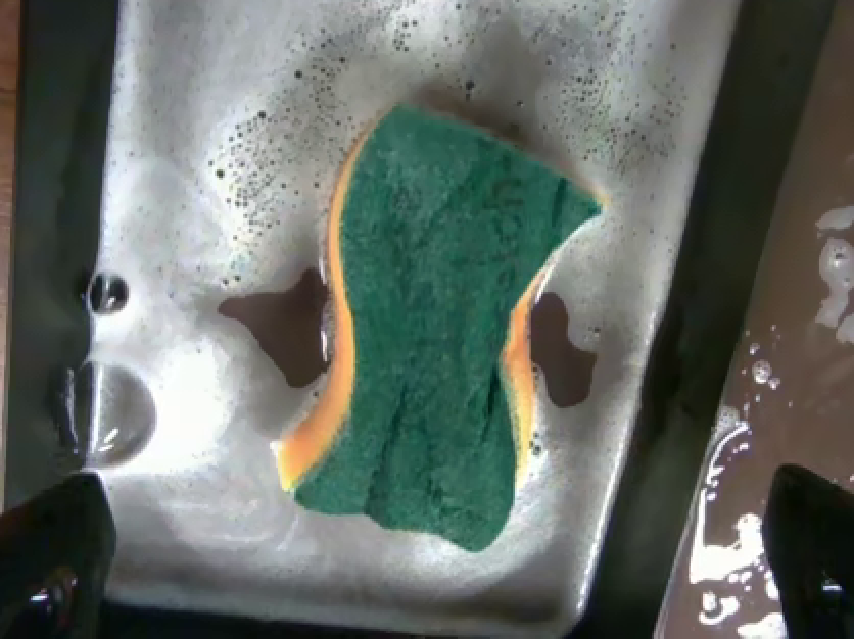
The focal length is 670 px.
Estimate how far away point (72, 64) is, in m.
0.168
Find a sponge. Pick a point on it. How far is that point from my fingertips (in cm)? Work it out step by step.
Where the fingertips would meet: at (435, 508), depth ≈ 9.5 cm
Sponge: at (432, 321), depth ≈ 17.2 cm
Ahead = object depth - fingertip depth = 17.2 - 9.5 = 7.7 cm
Right of the fingertips ≈ -0.2 cm
Down from the fingertips ≈ -2.1 cm
Straight-line distance = √(ahead² + right² + down²) = √(7.7² + (-0.2)² + (-2.1)²) = 8.0 cm
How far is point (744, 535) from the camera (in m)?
0.235
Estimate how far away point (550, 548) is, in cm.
22.6
